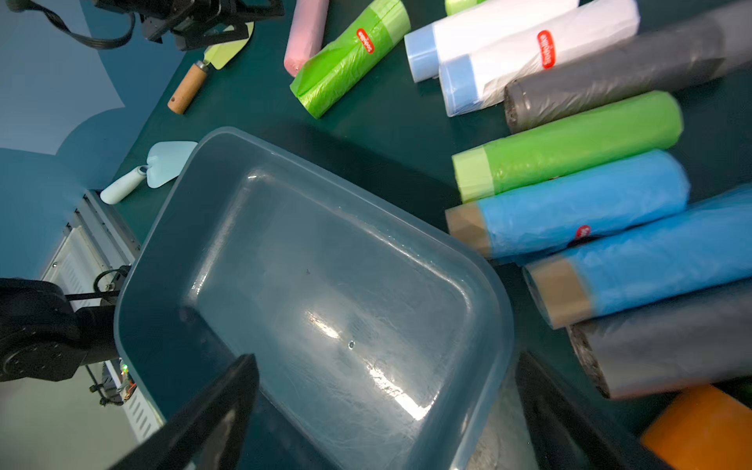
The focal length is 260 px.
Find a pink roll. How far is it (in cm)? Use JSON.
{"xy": [309, 18], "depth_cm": 32.6}
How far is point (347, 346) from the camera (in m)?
0.263
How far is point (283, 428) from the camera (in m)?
0.260
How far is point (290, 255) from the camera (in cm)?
30.5
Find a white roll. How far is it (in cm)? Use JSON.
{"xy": [476, 75], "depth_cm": 23.2}
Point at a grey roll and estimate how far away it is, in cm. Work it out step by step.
Location: (669, 59)
Endpoints: (623, 43), (640, 93)
Size in the image = √((640 - 623)² + (93 - 43)²) = 53 px
Real size ≈ 3.8 cm
Depth = focal length · real size / size in the image = 260 · 3.8 / 53 = 18.6 cm
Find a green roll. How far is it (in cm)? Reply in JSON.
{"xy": [335, 69], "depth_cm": 29.9}
